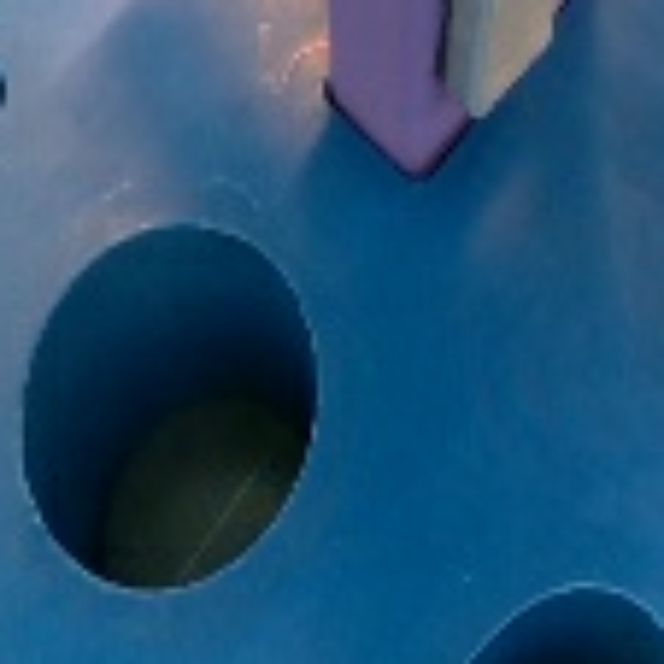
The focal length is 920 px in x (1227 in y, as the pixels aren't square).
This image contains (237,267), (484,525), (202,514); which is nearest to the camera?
(484,525)

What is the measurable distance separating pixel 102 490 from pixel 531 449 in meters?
0.083

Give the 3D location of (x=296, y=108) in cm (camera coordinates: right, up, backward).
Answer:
(-0.6, 2.8, -15.4)

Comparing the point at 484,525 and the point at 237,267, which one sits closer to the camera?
the point at 484,525

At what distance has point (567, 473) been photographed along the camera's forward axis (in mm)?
131

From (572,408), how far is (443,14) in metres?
0.047

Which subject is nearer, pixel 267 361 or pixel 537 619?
pixel 537 619

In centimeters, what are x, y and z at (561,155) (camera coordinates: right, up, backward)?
(3.8, 2.2, -15.0)

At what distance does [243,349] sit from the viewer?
0.563ft

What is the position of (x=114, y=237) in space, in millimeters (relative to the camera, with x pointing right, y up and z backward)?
(-34, 11, -145)

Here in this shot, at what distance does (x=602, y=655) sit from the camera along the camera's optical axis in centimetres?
14.2

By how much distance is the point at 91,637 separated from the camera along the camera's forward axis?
0.124 metres

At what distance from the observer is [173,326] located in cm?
16.4

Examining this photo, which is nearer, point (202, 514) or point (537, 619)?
point (537, 619)

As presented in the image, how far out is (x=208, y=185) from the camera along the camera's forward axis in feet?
0.488

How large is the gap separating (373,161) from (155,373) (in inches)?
2.02

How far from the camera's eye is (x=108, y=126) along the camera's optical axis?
153 mm

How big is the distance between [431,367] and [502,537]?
21 mm

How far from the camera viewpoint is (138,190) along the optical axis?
149 mm

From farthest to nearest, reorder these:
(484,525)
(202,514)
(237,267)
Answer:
1. (202,514)
2. (237,267)
3. (484,525)

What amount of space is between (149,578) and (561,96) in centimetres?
9.9

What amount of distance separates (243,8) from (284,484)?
0.068 meters

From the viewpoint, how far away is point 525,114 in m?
0.153
